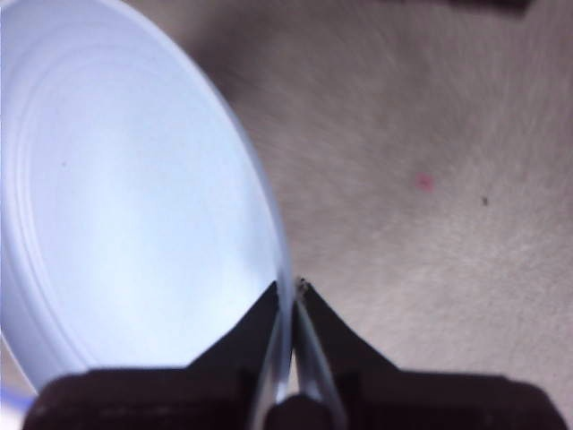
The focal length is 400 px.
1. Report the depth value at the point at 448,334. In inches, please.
10.4
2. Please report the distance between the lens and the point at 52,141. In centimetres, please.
19.5
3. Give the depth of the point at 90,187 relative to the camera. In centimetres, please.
19.4
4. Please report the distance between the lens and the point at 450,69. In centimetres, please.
24.7
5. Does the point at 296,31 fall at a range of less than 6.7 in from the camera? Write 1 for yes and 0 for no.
0
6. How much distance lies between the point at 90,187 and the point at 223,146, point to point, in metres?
0.084
